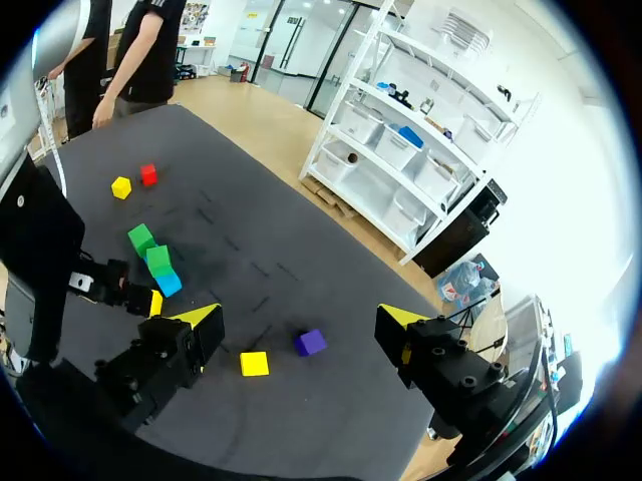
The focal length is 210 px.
For pixel x=238, y=330 versus pixel x=240, y=97, closer to the camera is pixel x=238, y=330.
Of the two, pixel x=412, y=186 and pixel x=329, y=234, the farther is pixel x=412, y=186.
Of pixel x=318, y=377 and pixel x=390, y=140, the one in front from the camera's view is pixel x=318, y=377.
